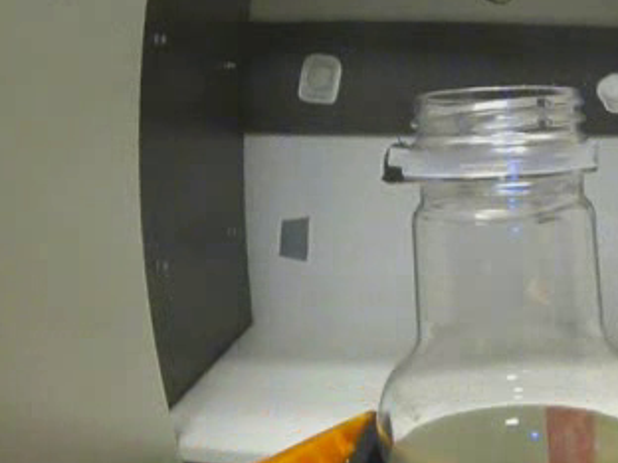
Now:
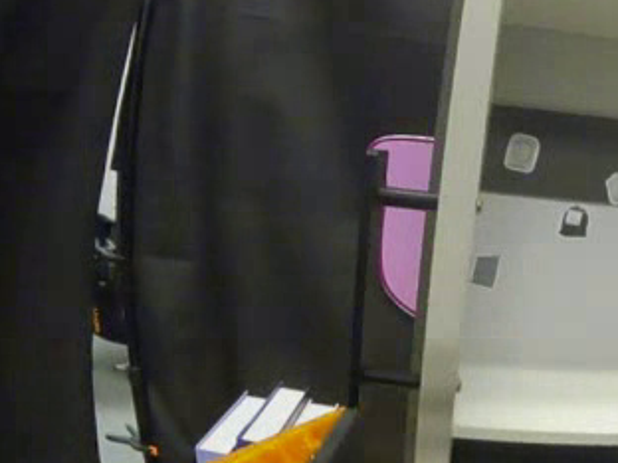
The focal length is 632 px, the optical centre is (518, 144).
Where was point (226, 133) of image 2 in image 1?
hidden
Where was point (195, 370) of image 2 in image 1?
hidden
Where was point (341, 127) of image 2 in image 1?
hidden
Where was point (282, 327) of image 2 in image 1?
hidden
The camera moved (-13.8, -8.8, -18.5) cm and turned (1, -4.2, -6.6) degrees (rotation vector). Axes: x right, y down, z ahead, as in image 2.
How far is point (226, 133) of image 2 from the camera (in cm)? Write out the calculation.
In image 1: hidden, so can't triangulate
Depth ≈ 76.3 cm
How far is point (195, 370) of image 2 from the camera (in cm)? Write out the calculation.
In image 1: hidden, so can't triangulate
Depth ≈ 73.8 cm
